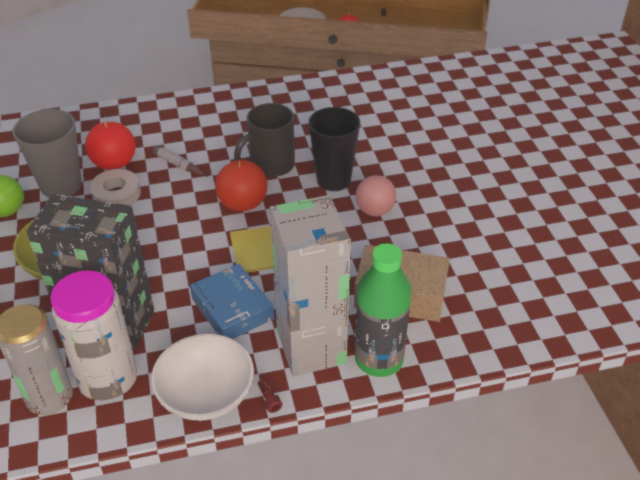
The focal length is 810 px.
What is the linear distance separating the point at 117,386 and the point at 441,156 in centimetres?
60.5

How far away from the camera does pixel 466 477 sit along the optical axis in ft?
5.650

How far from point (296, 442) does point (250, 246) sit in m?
0.814

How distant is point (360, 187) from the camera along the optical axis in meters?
1.122

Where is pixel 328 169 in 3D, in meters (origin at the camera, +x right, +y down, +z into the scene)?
(0.012, -0.100, 1.153)

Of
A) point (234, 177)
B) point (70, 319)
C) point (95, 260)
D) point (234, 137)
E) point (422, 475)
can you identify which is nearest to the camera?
point (70, 319)

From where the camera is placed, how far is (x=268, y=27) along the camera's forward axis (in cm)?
236.5

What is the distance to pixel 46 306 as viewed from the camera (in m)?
1.028

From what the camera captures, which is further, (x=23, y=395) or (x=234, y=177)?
(x=234, y=177)

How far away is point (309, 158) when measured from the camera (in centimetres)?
124.2

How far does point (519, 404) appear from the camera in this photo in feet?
6.082

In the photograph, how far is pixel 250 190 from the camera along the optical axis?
3.647 feet

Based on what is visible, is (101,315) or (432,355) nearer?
(101,315)

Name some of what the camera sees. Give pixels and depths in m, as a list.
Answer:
- ball [376, 195]: 1.107 m
- bottle [382, 314]: 0.871 m

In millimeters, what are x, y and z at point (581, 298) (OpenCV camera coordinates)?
(333, 74, 1035)

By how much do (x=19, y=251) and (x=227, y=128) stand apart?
15.51 inches

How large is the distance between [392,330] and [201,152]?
1.653ft

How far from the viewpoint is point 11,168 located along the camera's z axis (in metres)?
1.226
